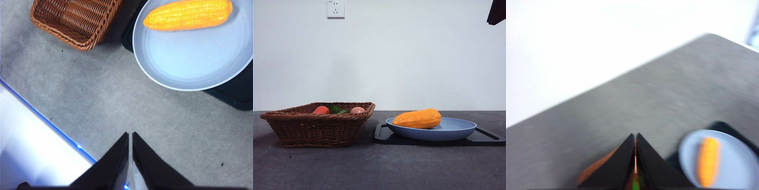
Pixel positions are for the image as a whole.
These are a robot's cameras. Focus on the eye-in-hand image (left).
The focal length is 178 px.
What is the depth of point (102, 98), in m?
0.366
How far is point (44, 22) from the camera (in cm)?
38.9
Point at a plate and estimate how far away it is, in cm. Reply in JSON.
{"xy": [189, 59], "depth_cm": 30.9}
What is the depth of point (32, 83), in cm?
44.0
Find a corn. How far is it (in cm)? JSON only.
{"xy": [188, 15], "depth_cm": 28.3}
